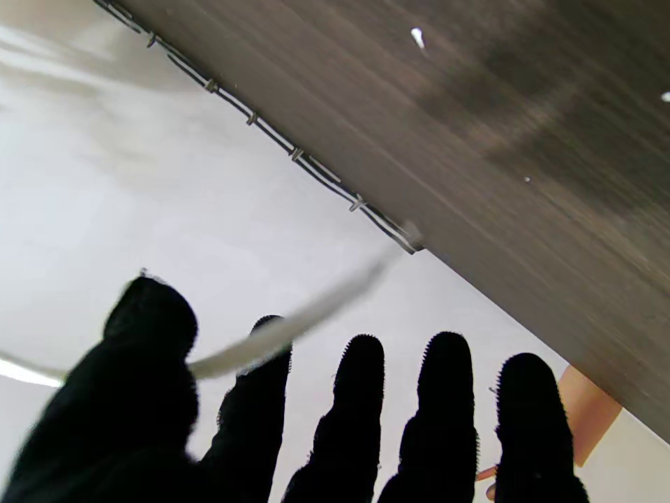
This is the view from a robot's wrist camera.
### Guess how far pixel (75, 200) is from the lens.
roughly 11.6 inches

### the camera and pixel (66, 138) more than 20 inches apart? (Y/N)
N

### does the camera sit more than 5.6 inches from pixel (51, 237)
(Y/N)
Y

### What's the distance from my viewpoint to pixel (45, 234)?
roughly 11.3 inches

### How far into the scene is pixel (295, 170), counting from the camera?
roughly 13.2 inches

